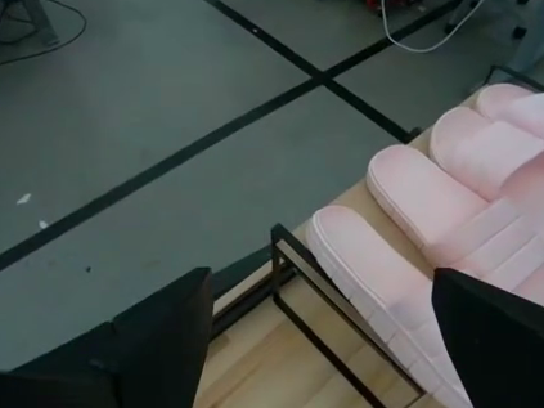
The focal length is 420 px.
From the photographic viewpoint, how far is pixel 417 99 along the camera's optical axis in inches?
80.98

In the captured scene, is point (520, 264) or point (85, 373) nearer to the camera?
point (85, 373)

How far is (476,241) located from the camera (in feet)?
1.222

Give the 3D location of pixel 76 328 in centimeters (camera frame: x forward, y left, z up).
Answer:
(141.0, 66.1, -42.3)

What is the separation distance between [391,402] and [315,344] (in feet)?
0.364

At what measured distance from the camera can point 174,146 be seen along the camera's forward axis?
191.2cm

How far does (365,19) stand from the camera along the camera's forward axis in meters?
2.481

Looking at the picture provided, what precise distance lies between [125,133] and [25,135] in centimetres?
45.6

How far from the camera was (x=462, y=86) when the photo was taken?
2.105m

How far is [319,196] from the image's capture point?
1722mm

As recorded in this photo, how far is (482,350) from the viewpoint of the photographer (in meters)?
0.082

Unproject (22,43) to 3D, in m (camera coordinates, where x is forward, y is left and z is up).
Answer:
(2.374, 1.384, 0.891)

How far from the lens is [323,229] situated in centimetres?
40.4

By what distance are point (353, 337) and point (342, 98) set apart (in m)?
1.722

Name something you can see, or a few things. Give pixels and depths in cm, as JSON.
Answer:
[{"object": "slides", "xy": [490, 202], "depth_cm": 42.5}]

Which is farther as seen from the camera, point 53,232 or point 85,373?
point 53,232

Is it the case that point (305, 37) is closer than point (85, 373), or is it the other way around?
point (85, 373)

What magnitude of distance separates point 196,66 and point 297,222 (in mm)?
1124
